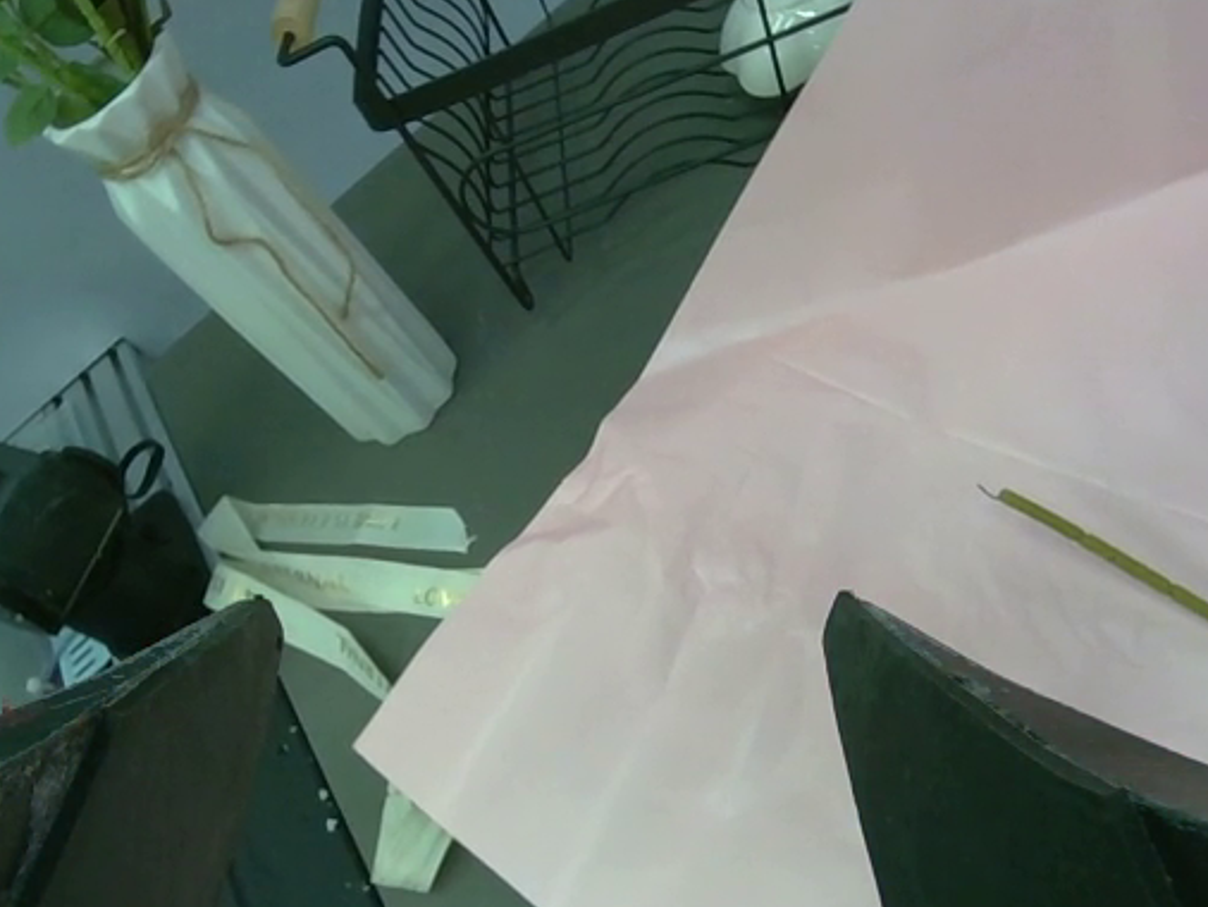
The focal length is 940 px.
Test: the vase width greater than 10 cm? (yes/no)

No.

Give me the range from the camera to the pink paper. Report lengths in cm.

44.0 cm.

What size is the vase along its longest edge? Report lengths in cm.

23.1 cm.

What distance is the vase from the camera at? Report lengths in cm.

41.6 cm.

